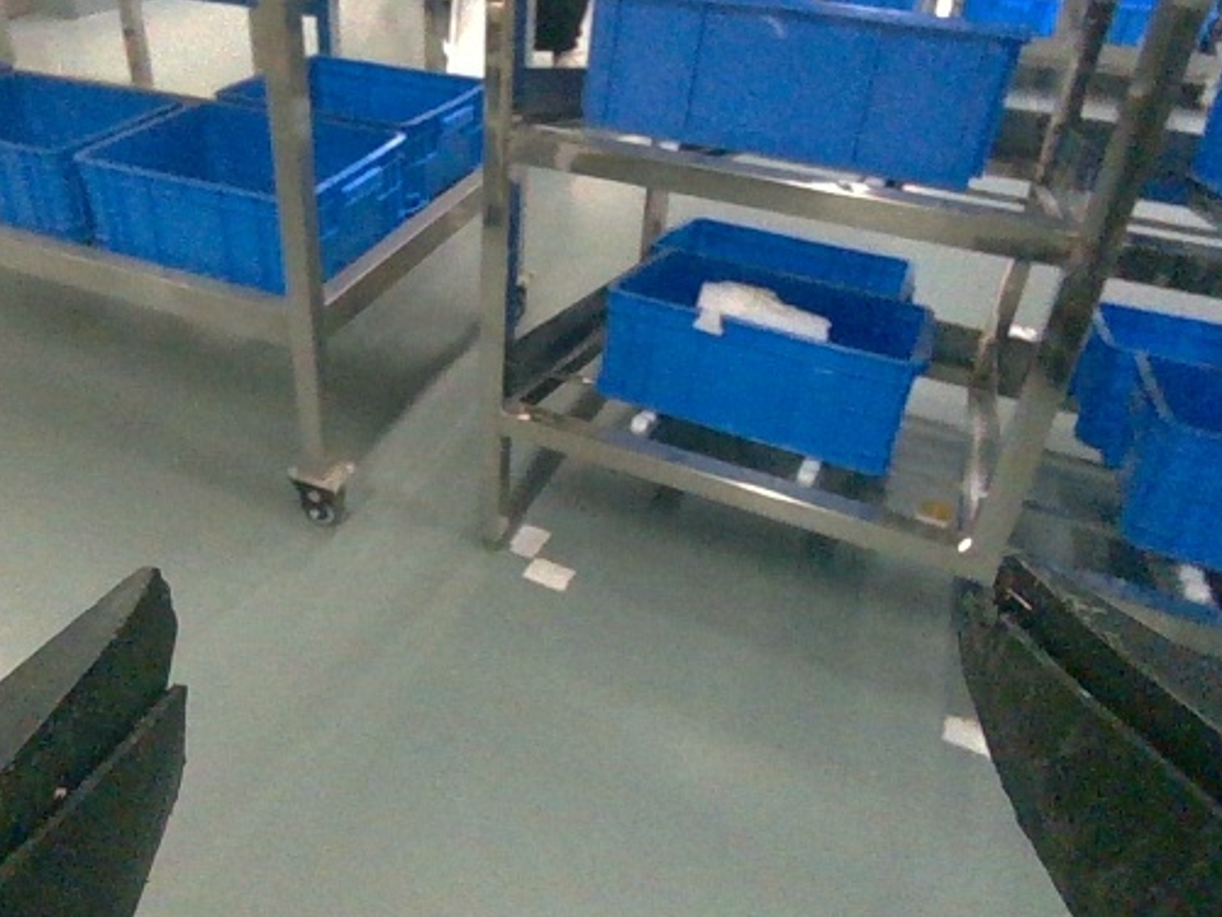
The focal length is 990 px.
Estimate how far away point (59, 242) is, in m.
1.60
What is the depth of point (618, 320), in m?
1.39
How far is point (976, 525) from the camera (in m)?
1.15
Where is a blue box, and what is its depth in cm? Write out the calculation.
Position in the image: (828, 401)
Endpoints: (608, 307), (907, 394)
Span in pixels = sqrt((907 - 608)^2 + (394 - 307)^2) = 311 px
Real span: about 40.6 cm
Distance from the camera = focal length * real span / span in pixels = 990 * 40.6 / 311 = 129.2 cm
